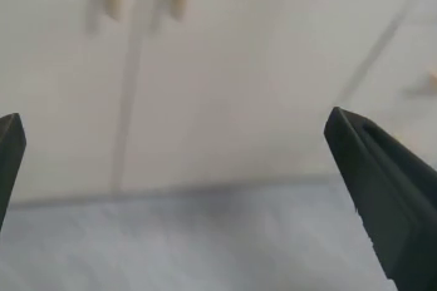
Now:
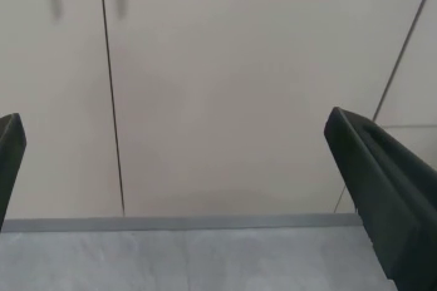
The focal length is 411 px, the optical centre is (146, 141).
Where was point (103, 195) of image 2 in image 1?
[99, 177]
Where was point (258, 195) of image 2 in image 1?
[230, 169]
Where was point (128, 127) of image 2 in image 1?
[137, 123]
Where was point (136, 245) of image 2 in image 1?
[116, 212]
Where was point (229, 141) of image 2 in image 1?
[219, 131]
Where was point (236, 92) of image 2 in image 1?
[236, 94]
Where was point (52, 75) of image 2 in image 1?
[76, 83]
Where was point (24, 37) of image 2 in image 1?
[57, 49]
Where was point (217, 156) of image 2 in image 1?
[207, 142]
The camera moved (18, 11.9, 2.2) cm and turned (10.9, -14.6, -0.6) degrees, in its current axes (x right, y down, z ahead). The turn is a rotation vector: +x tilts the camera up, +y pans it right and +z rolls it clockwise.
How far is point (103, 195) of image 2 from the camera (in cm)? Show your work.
Same point in image 1: (99, 177)
Lens distortion: small
With the camera's turn undone = (99, 177) rotated by (-10.9, 14.6, 0.6) degrees = (204, 259)
Shift in x = 204 - 103 = 101 px
Pixels from centre = 204 - 146 = 58 px
Depth = (focal length × move right - pixels from centre × move ahead) / shift = (411 × 18 - 58 × 2.2) / 101 = (7398 - 127.6) / 101 = 7270.4 / 101 = 72.0 cm
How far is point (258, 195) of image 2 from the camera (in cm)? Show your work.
Same point in image 1: (230, 169)
Lens distortion: small
With the camera's turn undone = (230, 169) rotated by (-10.9, 14.6, 0.6) degrees = (352, 258)
Shift in x = 352 - 258 = 94 px
Pixels from centre = 352 - 146 = 206 px
Depth = (focal length × move right - pixels from centre × move ahead) / shift = (411 × 18 - 206 × 2.2) / 94 = (7398 - 453.2) / 94 = 6944.8 / 94 = 73.9 cm
